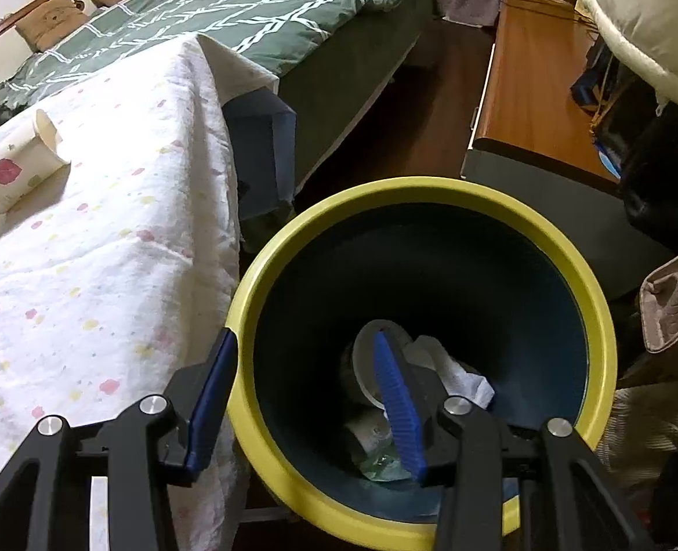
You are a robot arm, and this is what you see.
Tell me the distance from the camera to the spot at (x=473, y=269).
27.3 cm
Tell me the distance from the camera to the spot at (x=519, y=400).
24.9 cm
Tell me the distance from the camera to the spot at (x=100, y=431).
7.5 cm
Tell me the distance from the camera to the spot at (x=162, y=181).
20.5 cm
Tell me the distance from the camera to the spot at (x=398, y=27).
120.5 cm
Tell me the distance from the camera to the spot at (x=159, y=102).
25.4 cm
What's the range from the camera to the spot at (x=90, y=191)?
20.8 cm
